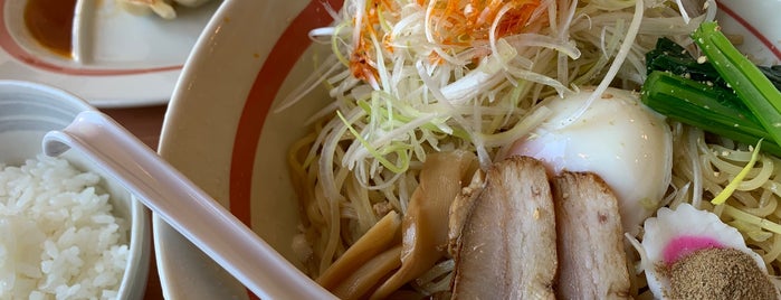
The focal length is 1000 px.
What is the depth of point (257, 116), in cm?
35.4
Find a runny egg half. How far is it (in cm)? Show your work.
Position in the image: (608, 148)
Edges: (542, 104), (669, 180)
Size in the image = √((669 − 542)² + (180 − 104)²) = 148 px
True size ≈ 5.0 cm
Distance from the camera = focal length × true size ÷ size in the image = 1000 × 5.0 ÷ 148 = 33.8 cm
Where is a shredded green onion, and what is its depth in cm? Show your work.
Position in the image: (737, 177)
Edges: (716, 204), (761, 140)
Size in the image = √((761 − 716)² + (204 − 140)²) = 78 px
True size ≈ 2.6 cm
Distance from the camera = focal length × true size ÷ size in the image = 1000 × 2.6 ÷ 78 = 33.3 cm
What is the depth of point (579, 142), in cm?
34.1
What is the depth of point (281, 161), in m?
0.364
